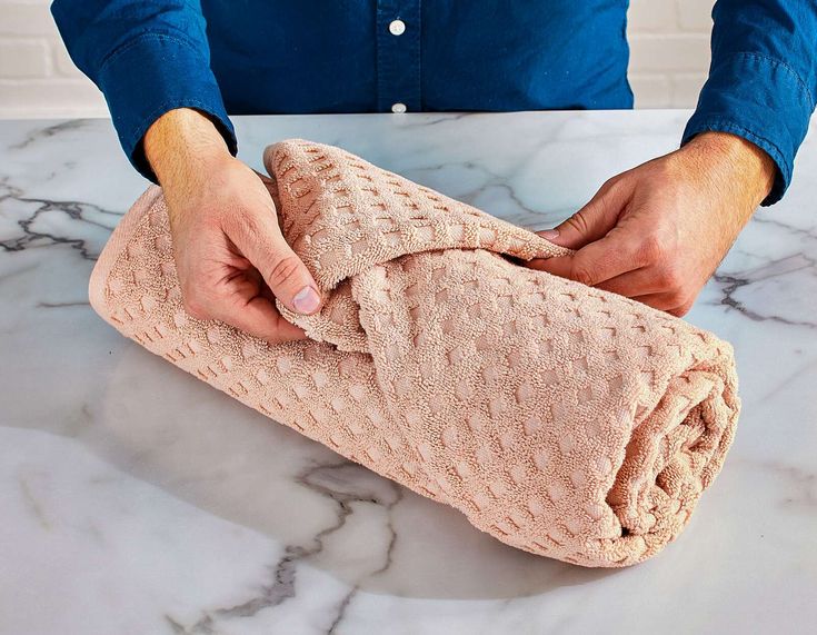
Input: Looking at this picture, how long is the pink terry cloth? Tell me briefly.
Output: Around 38.0 cm long.
